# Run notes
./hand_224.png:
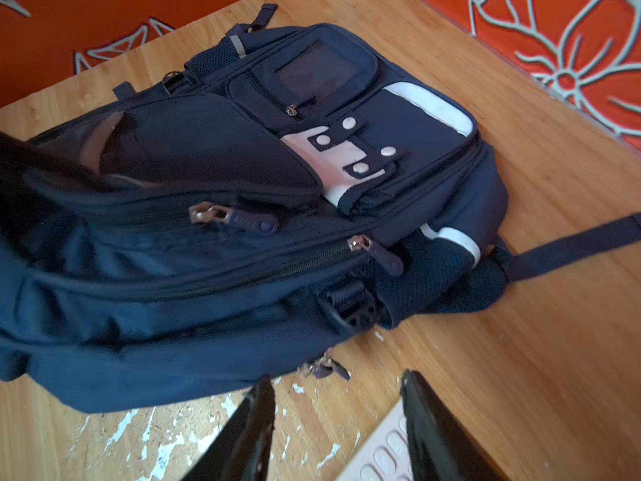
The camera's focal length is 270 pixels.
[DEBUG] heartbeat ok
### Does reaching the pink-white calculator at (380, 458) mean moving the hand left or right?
right

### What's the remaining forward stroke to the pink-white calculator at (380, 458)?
roughly 4.6 centimetres

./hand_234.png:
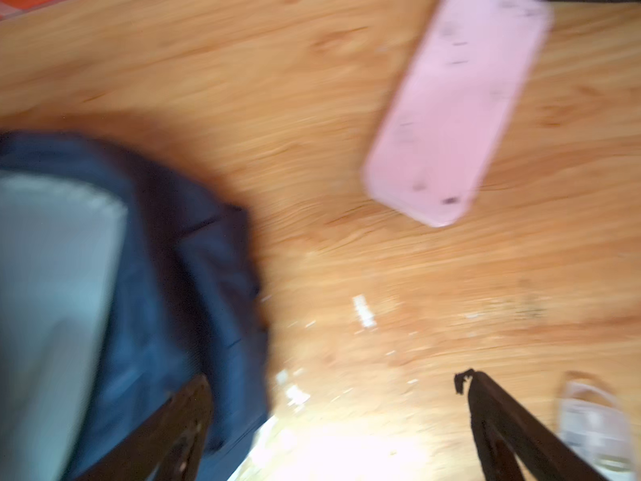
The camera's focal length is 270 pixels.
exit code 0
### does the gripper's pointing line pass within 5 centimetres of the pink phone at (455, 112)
no

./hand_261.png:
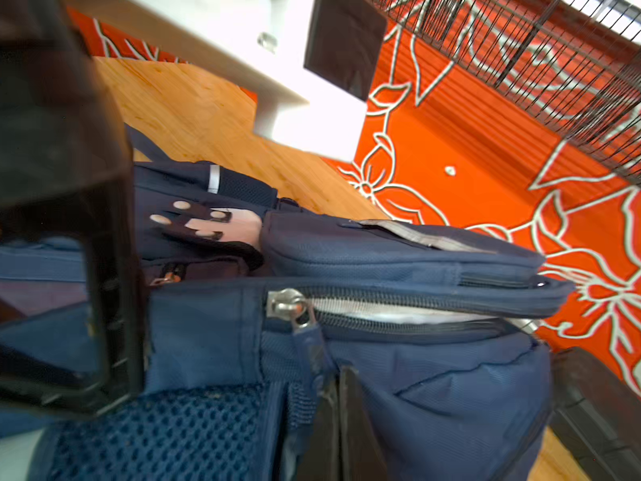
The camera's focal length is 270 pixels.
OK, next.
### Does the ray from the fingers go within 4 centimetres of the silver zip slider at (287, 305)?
yes

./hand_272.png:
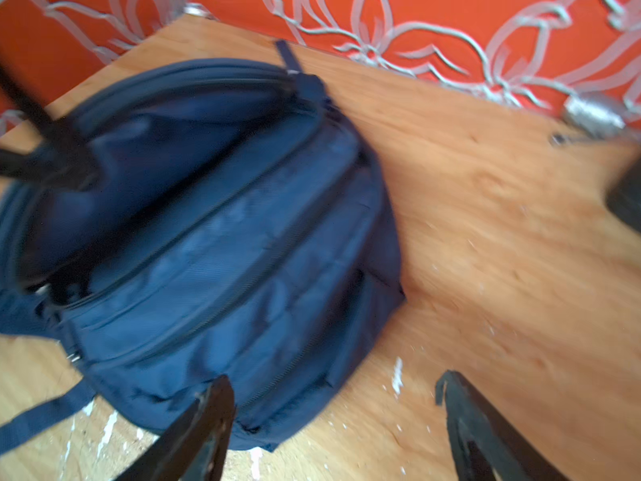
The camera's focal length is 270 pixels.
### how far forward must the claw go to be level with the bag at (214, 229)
roughly 12.1 centimetres

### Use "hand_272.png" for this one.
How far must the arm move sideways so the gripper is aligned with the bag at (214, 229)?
left: 9.2 centimetres

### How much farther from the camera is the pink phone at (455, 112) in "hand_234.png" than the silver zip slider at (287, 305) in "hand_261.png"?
11.4 centimetres

